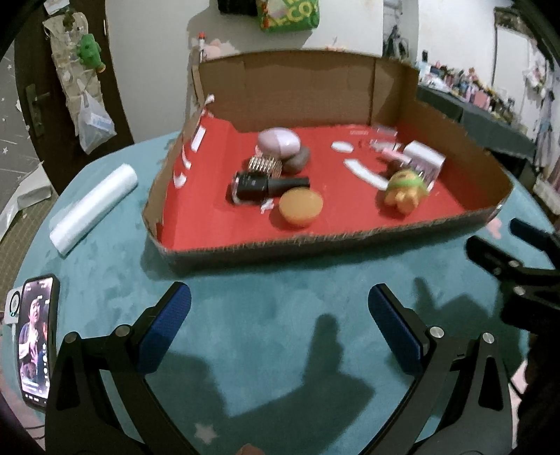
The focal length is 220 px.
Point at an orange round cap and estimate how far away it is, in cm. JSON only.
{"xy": [300, 207], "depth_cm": 18.0}
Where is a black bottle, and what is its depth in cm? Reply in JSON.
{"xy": [266, 185], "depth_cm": 20.1}
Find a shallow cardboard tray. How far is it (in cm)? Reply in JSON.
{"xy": [314, 241], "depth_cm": 12.9}
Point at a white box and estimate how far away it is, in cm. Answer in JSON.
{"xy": [424, 159], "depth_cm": 22.9}
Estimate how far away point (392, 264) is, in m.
0.158
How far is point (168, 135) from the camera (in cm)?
38.4
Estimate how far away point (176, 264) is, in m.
0.147
